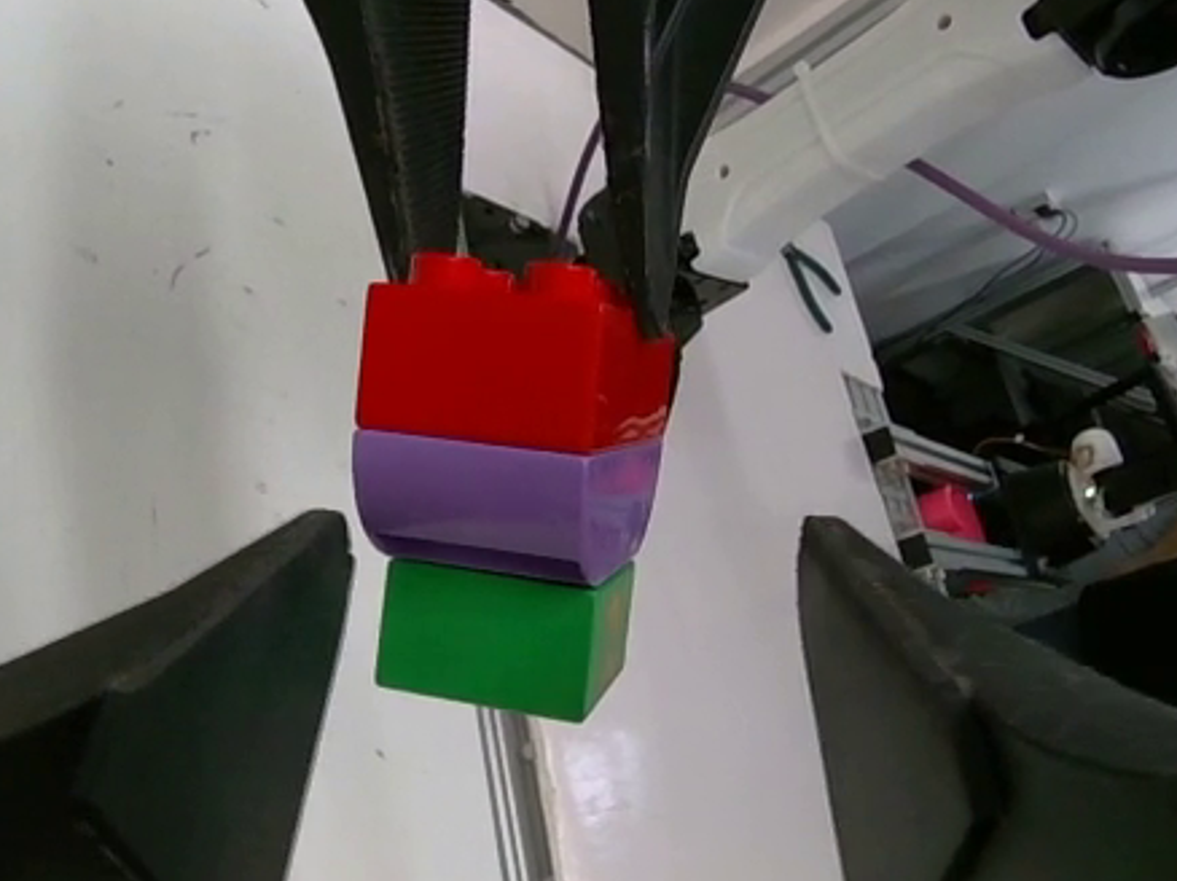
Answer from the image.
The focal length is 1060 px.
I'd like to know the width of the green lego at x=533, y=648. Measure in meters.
0.018 meters
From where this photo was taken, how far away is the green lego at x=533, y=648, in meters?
0.145 meters
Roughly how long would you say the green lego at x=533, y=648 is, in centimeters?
3.5 centimeters
